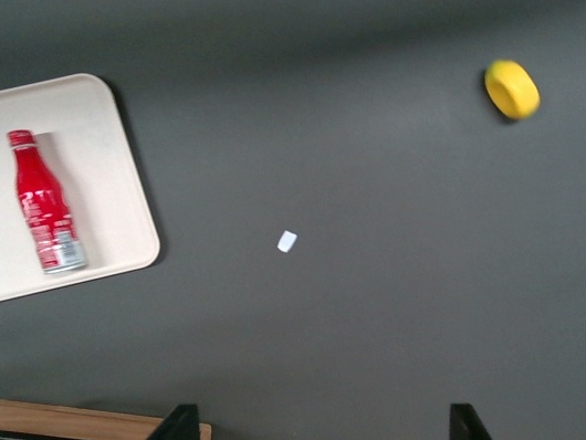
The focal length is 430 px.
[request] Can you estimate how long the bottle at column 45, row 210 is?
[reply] 19.3 cm
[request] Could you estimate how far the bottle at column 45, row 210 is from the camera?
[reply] 56.5 cm
